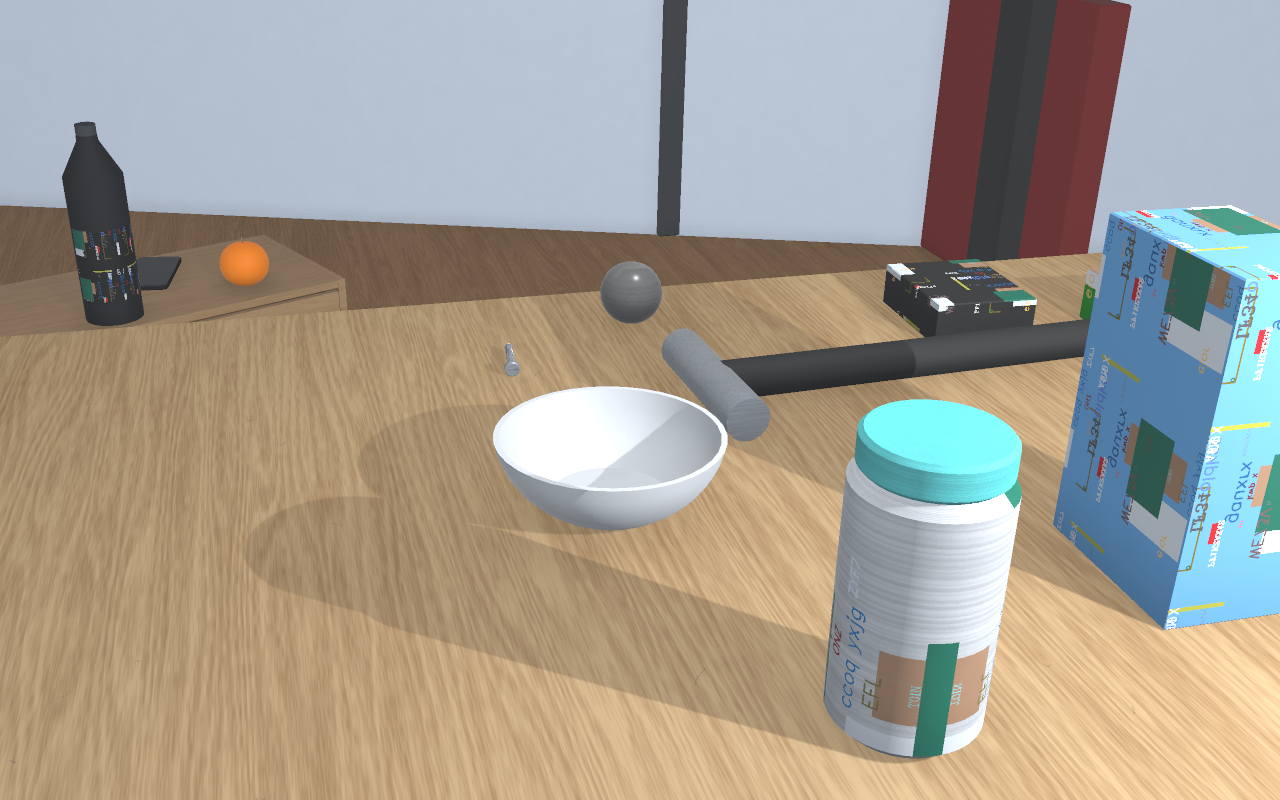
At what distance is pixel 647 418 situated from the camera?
0.690 meters

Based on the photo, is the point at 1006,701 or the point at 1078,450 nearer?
the point at 1006,701

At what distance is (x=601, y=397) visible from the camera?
69.3 cm

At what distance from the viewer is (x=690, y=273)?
12.494ft

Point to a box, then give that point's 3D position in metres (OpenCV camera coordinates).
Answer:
(1181, 417), at (0.229, 0.007, 0.542)

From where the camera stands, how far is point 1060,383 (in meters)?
0.811

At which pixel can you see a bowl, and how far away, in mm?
(610, 454), 689 mm

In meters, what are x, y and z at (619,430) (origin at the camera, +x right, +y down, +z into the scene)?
(-0.011, 0.016, 0.693)

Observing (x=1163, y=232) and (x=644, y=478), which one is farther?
(x=644, y=478)

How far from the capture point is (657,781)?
0.472 meters

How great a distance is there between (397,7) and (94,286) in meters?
2.166

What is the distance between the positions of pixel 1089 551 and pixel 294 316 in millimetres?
545

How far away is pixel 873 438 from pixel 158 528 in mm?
367

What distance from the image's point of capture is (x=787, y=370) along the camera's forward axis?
770 mm

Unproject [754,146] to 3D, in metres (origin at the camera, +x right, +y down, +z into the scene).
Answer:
(0.358, -0.793, 4.004)

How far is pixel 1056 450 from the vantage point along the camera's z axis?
2.379 ft

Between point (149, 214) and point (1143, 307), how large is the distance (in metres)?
4.134

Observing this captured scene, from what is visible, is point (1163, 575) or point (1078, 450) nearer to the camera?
point (1163, 575)

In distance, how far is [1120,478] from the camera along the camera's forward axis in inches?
23.15
